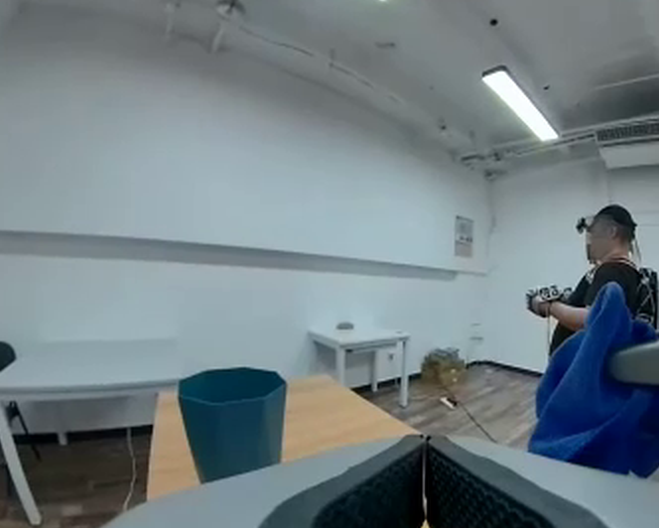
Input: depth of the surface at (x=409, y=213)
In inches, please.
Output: Roughly 137.3in.
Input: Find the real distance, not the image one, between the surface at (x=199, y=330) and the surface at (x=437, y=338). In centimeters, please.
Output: Roughly 288.6cm.
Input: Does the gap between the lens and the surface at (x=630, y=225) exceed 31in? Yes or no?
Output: Yes.
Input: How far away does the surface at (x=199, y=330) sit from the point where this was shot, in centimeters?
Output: Roughly 251.4cm.
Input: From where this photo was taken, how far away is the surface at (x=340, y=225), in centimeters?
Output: Roughly 304.3cm.
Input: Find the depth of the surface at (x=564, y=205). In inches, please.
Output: Roughly 128.4in.
